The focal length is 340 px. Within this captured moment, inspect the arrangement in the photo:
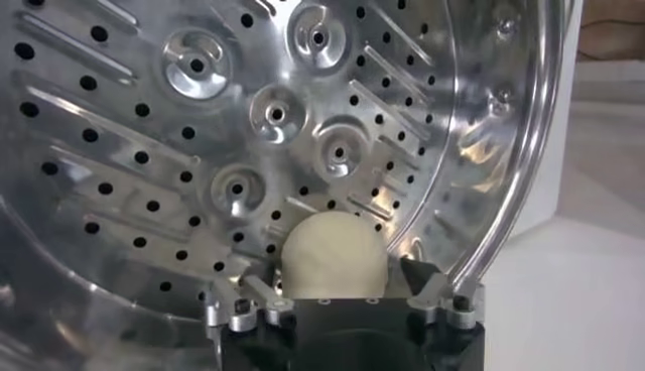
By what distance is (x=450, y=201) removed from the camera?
9.79 inches

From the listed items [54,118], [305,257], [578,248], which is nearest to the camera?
[54,118]

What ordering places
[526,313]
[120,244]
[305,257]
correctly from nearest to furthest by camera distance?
[120,244], [305,257], [526,313]

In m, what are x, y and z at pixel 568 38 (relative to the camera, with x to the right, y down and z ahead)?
(0.381, -0.236, 0.519)

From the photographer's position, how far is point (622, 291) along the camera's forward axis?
49.0cm

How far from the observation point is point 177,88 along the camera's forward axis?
0.567 ft

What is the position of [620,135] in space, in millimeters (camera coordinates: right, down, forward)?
(868, -159, 978)

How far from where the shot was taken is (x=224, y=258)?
0.743 feet

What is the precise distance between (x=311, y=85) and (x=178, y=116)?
0.079 metres

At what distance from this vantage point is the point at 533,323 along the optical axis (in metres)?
0.458

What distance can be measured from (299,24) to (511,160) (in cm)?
15.8

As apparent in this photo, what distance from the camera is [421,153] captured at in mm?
259

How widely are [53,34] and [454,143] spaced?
0.246 metres

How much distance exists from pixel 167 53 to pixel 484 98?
202 mm

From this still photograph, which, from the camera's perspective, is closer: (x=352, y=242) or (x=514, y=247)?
(x=352, y=242)

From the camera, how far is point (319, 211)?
231 millimetres

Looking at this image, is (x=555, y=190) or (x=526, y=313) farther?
(x=555, y=190)

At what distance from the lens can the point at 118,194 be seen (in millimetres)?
175

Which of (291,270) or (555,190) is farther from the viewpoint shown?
(555,190)

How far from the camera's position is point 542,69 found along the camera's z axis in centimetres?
19.4

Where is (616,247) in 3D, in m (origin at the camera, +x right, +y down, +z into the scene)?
(0.500, 0.100, 0.571)

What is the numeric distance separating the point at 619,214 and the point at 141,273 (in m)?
0.815

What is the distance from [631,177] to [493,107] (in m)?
0.797
